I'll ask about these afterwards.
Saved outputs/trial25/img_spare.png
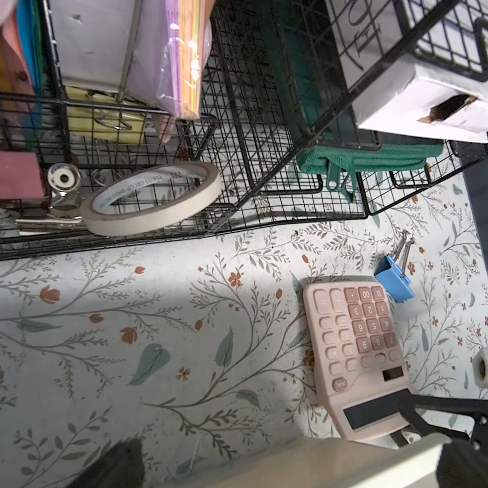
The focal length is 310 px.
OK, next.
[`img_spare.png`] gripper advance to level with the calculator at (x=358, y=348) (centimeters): 19.2
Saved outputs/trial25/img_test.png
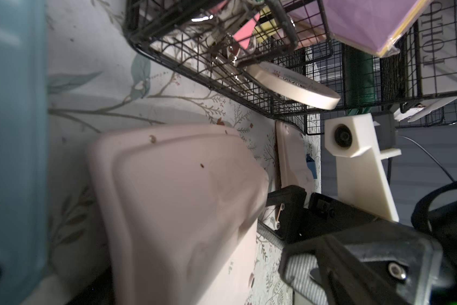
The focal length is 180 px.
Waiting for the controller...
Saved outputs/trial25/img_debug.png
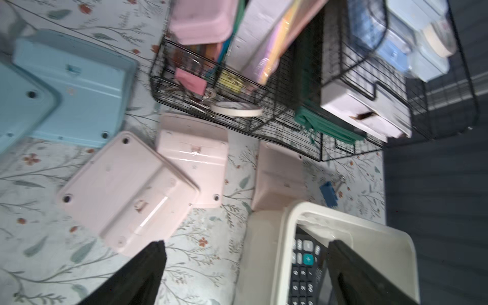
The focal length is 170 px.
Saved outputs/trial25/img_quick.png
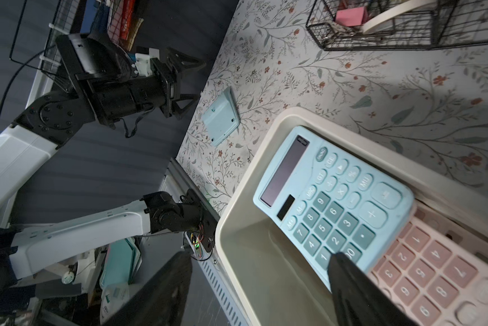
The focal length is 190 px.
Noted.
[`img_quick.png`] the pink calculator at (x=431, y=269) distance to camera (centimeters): 16.7
